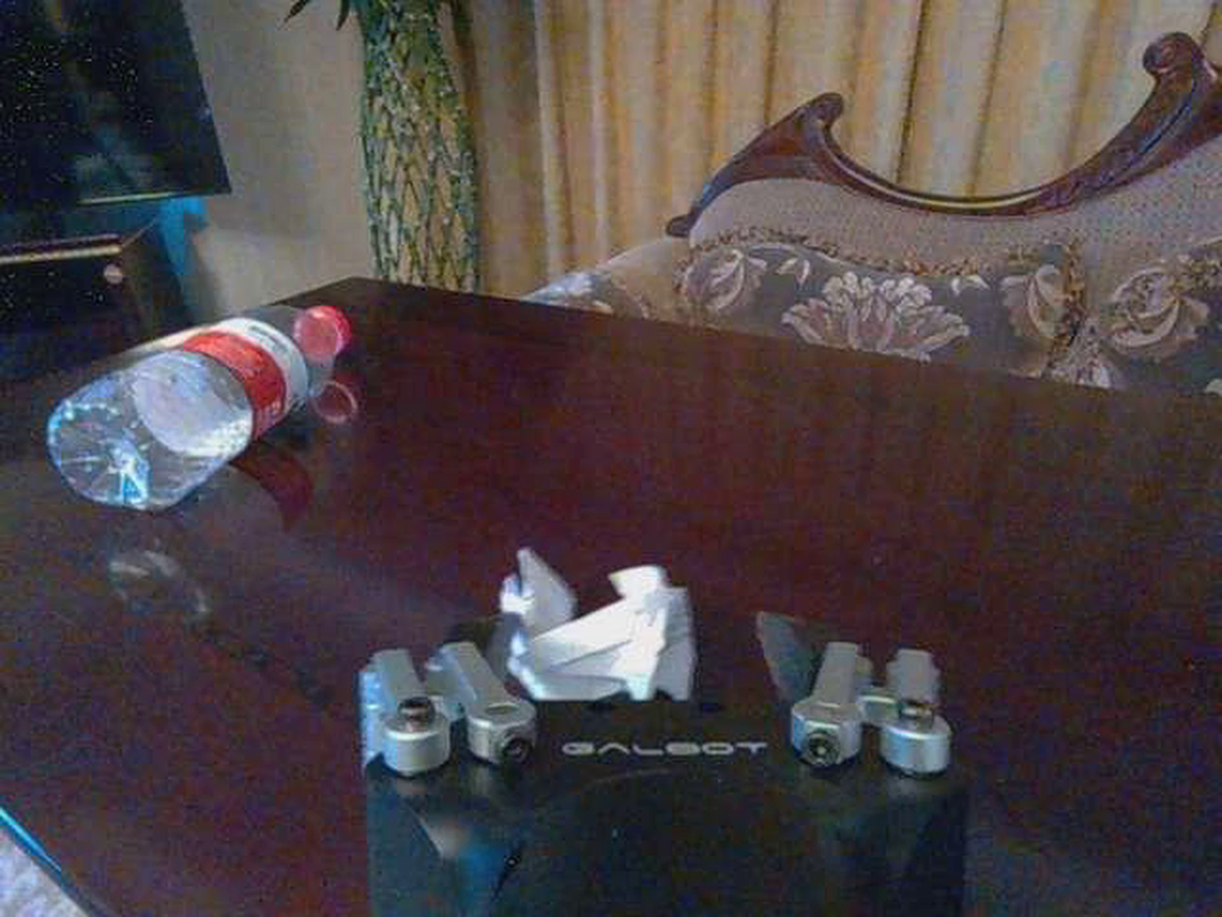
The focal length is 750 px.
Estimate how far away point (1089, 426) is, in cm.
38.0
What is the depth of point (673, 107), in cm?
219.6
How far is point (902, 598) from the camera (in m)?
0.28
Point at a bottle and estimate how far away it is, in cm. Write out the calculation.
Position in the image: (138, 438)
Endpoints: (171, 348), (239, 450)
Span in pixels = √((239 − 171)² + (450 − 348)²) = 123 px
Real span ≈ 5.5 cm
Distance = focal length × real span / span in pixels = 750 × 5.5 / 123 = 33.5 cm
